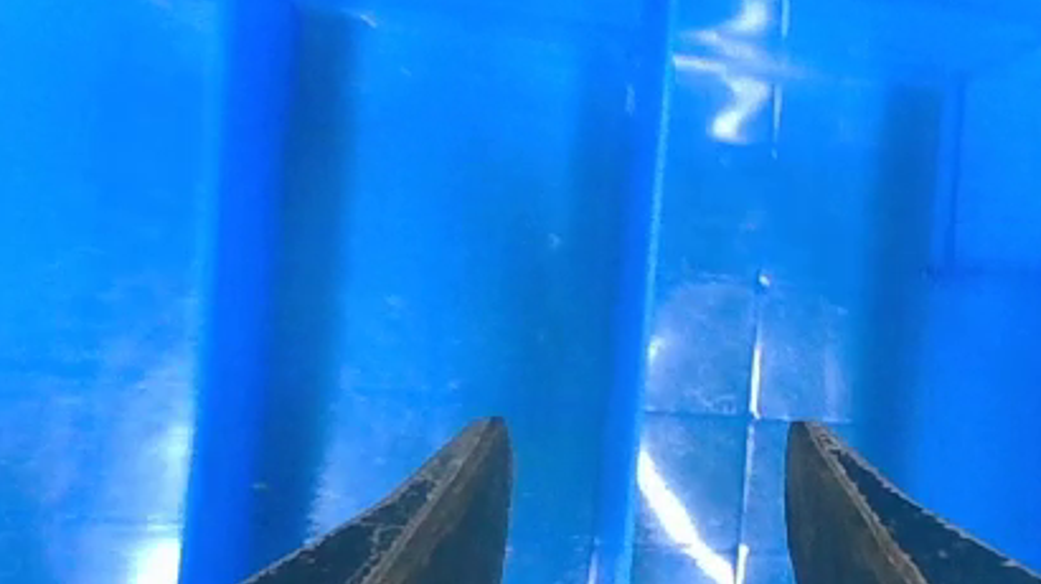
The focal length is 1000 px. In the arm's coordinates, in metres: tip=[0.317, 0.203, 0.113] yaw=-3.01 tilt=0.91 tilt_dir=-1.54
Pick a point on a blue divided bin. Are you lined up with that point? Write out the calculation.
Blue divided bin: pixel (295, 146)
Spot straight below the gripper: (599, 408)
Offset right in the image ≈ -0.071 m
Offset up in the image ≈ 0.062 m
Image right, in the arm's axes = (cos(yaw), sin(yaw)) = (cos(-3.01), sin(-3.01)) = (-0.991, -0.131)
Image up, in the arm's axes = (-sin(yaw), cos(yaw)) = (0.131, -0.991)
Move = offset right * image right + offset up * image up = -0.071 * (-0.991, -0.131) + 0.062 * (0.131, -0.991) = (0.078, -0.052) m
New position = tip + move = (0.317, 0.203) + (0.078, -0.052) = (0.395, 0.151) m
Distance to move = sqrt(0.078^2 + (-0.052)^2) = 0.094 m
Lined up (within 0.02 m)? 0.094 >= 0.02, so no
